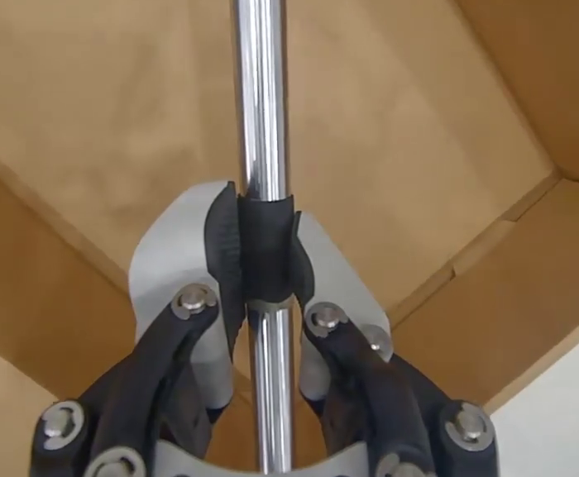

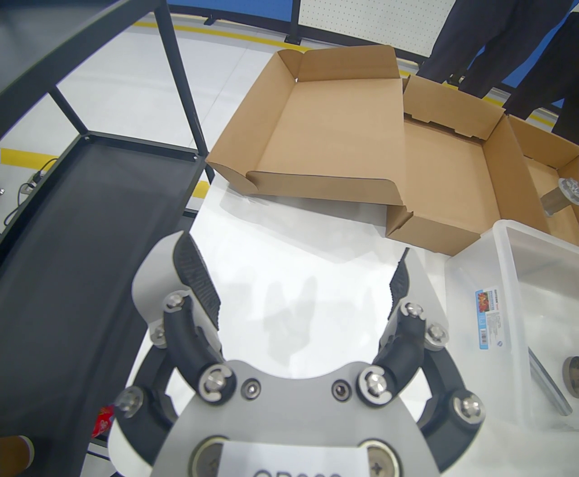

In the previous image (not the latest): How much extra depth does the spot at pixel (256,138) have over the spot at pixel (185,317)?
about 2.8 cm

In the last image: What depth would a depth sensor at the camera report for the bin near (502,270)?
about 19.7 cm

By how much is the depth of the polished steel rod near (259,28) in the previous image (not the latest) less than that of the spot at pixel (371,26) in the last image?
126.1 cm

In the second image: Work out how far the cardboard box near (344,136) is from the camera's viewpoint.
about 32.3 cm

